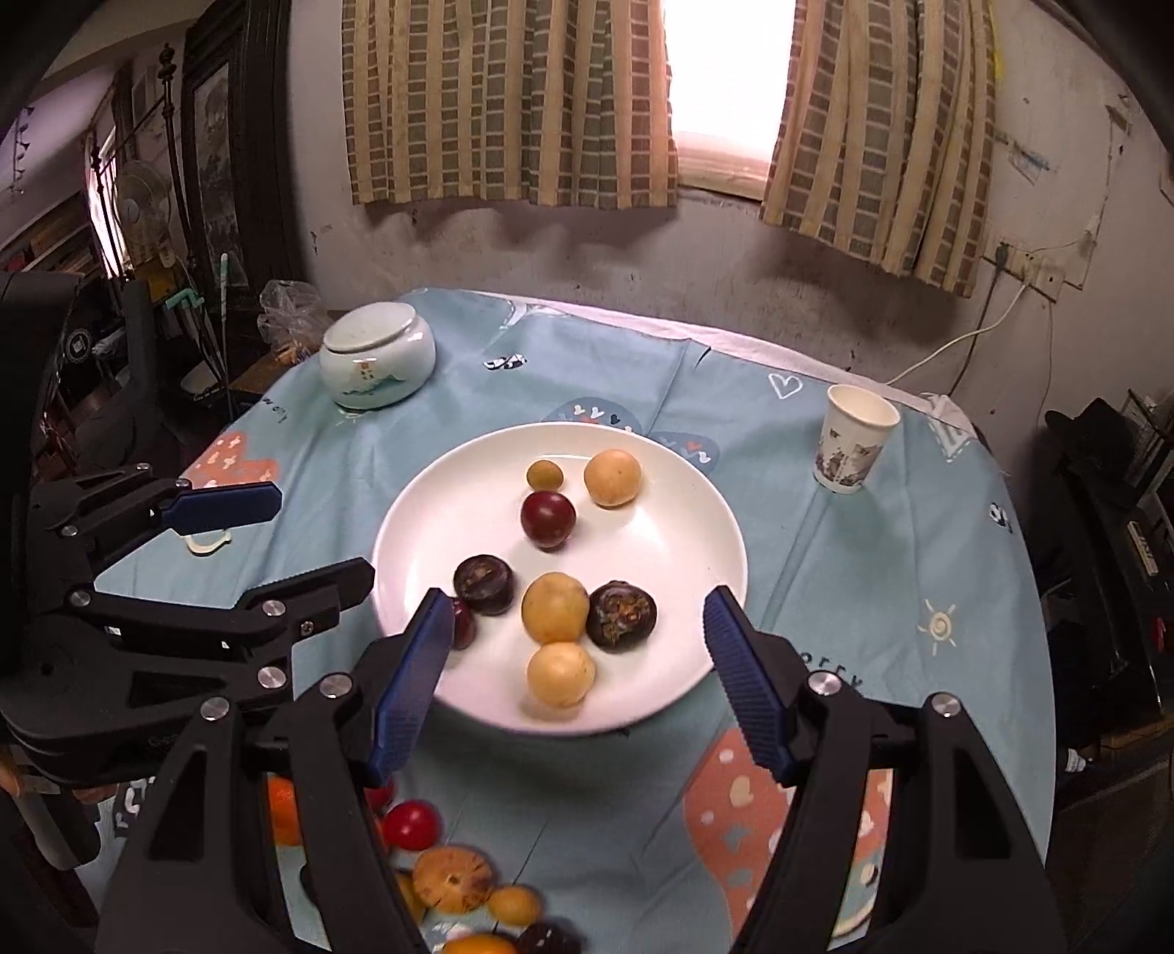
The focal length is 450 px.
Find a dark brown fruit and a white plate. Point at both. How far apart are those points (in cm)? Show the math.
Dark brown fruit: at (621, 614), depth ≈ 26.1 cm
White plate: at (674, 541), depth ≈ 32.9 cm
Gap in the image plane ≈ 5.7 cm
Depth gap = 32.9 − 26.1 = 6.8 cm
Distance = √(gap in the image plane² + depth gap²) = √(5.7² + 6.8²) = 8.9 cm
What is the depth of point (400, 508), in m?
0.32
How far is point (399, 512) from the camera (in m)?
0.32
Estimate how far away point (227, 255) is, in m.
1.07
